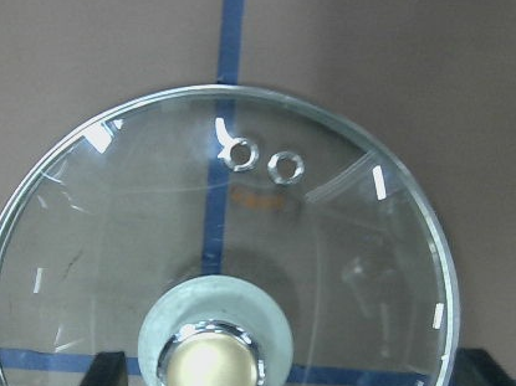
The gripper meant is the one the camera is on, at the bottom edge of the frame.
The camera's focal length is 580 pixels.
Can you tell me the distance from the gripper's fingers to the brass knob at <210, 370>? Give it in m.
0.067 metres.
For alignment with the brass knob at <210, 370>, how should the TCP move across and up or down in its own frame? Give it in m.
Left: 0.027 metres / down: 0.026 metres.
